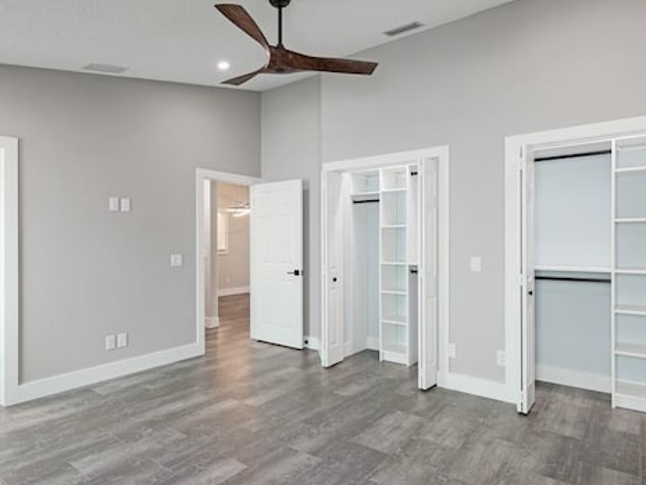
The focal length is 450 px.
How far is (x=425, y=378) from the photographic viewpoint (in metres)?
4.14

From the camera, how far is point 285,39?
423 centimetres

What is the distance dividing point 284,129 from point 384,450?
4181mm

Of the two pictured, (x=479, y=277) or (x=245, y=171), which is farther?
(x=245, y=171)

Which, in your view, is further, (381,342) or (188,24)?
(381,342)

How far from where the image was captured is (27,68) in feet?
13.5

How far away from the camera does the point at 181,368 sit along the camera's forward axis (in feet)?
16.2

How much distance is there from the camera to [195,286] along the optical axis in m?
5.39

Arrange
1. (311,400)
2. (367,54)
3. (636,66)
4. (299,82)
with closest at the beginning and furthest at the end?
(636,66) → (311,400) → (367,54) → (299,82)

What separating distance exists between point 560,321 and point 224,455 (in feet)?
10.8

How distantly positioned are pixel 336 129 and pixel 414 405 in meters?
3.01

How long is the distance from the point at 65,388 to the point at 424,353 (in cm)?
340

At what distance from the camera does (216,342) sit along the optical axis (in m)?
6.16

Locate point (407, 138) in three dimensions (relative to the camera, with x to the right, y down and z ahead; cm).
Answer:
(85, -104, 449)

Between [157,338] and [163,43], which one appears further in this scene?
[157,338]

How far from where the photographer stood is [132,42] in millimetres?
3858

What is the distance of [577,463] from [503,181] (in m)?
2.20

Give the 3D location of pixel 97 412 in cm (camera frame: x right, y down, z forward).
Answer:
(-187, 141, 379)

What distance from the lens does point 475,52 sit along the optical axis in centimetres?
404

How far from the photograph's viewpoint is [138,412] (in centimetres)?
376

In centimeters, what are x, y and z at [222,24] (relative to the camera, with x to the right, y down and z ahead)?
(-81, -177, 368)

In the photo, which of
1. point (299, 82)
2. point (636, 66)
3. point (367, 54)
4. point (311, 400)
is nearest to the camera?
point (636, 66)

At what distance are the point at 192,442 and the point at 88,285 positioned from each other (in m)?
2.17
